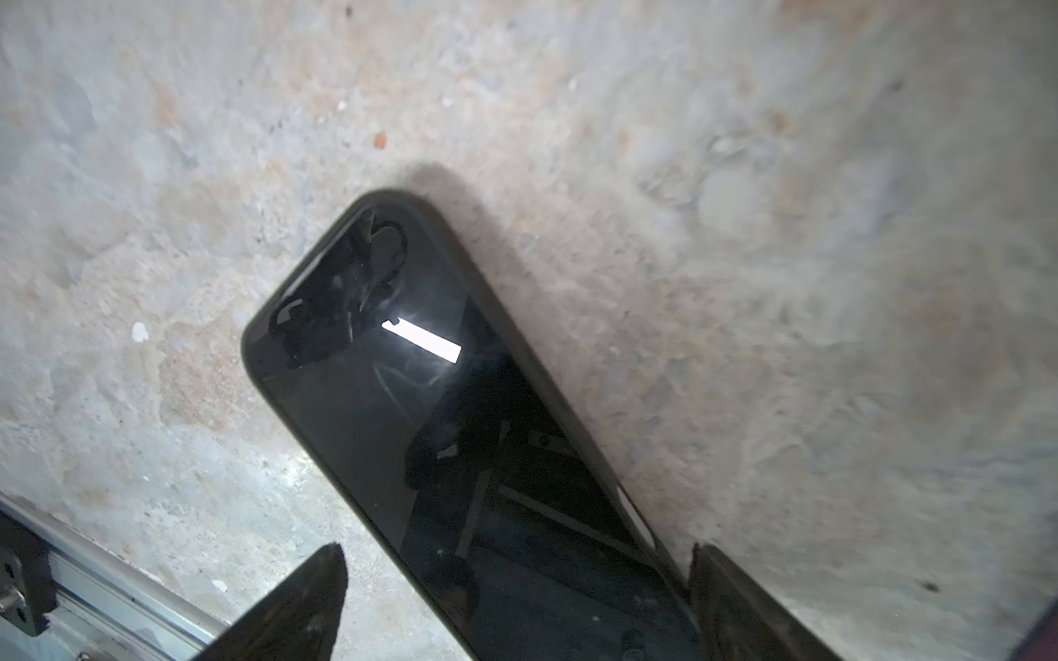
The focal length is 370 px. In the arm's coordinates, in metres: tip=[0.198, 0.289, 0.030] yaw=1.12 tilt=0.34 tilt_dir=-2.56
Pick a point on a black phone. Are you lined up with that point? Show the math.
Black phone: pixel (391, 361)
Where the gripper would land: (517, 536)
Gap right in the picture ≈ -0.035 m
Gap up in the picture ≈ 0.047 m
Picture right, in the arm's axes = (cos(yaw), sin(yaw)) = (cos(1.12), sin(1.12)) = (0.436, 0.900)
Picture up, in the arm's axes = (-sin(yaw), cos(yaw)) = (-0.900, 0.436)
Move = gap right × picture right + gap up × picture up = -0.035 × (0.436, 0.900) + 0.047 × (-0.900, 0.436) = (-0.058, -0.011) m
New position = tip + move = (0.198, 0.289) + (-0.058, -0.011) = (0.140, 0.278) m
Length of the move = √((-0.058)² + (-0.011)²) = 0.059 m
Lined up (within 0.02 m)? 0.059 ≥ 0.02, so no
